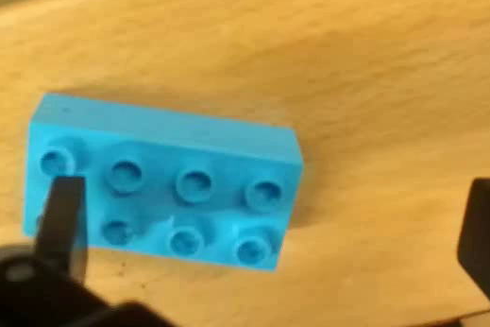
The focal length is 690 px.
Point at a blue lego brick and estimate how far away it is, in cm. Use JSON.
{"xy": [193, 176], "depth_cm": 17.9}
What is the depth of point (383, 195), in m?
0.21
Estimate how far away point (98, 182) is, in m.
0.18
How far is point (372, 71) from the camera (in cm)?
18.7
